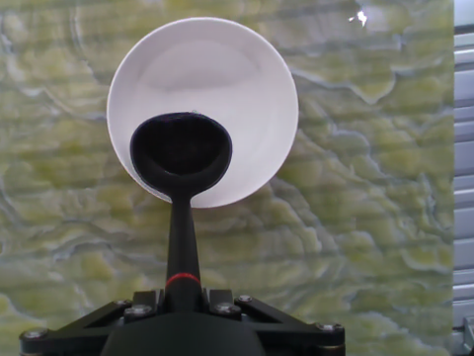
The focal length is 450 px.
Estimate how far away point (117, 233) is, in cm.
53.7
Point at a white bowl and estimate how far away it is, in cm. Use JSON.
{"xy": [202, 65], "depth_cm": 48.1}
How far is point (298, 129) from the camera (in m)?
0.510
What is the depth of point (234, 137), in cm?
49.3
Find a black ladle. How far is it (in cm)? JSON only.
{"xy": [181, 141], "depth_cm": 32.7}
